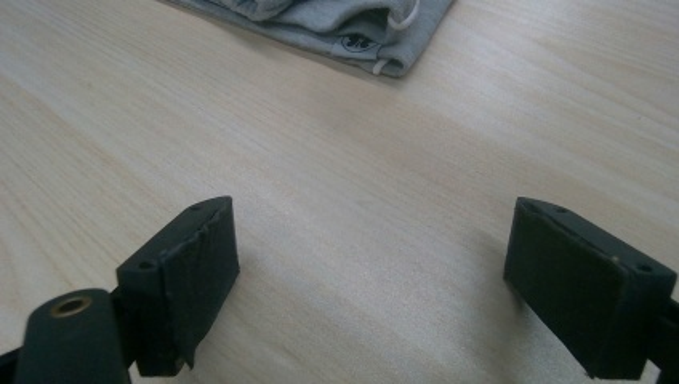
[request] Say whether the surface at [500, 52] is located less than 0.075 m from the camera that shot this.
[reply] No
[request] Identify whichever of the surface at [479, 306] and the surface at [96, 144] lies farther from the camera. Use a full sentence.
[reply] Comparing the surface at [479, 306] with the surface at [96, 144], the object at greater depth is the surface at [96, 144].
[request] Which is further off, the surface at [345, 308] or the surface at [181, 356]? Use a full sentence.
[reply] Out of the surface at [345, 308] and the surface at [181, 356], the one further from the camera is the surface at [345, 308].
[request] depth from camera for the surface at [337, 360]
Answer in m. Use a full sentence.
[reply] In camera coordinates, the surface at [337, 360] has a depth of 0.092 m.
